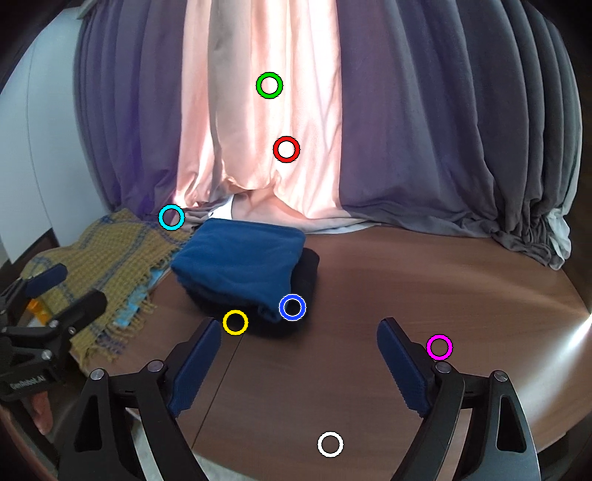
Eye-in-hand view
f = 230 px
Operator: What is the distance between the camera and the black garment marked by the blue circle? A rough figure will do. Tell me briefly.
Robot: 349 mm.
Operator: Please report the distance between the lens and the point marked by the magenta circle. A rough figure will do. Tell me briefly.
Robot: Approximately 299 mm.
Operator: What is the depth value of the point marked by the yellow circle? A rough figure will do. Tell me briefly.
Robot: About 391 mm.
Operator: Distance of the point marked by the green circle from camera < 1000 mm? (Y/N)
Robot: Y
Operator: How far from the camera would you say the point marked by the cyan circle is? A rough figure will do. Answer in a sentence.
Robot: The camera is 722 mm from the point marked by the cyan circle.
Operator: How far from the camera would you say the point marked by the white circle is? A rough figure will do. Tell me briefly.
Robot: Approximately 207 mm.
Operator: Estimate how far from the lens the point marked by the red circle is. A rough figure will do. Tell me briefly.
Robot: Roughly 508 mm.
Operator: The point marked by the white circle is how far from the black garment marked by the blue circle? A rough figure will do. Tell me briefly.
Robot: Looks like 216 mm.
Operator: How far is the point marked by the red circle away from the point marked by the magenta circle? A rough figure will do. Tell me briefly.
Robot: They're about 523 mm apart.
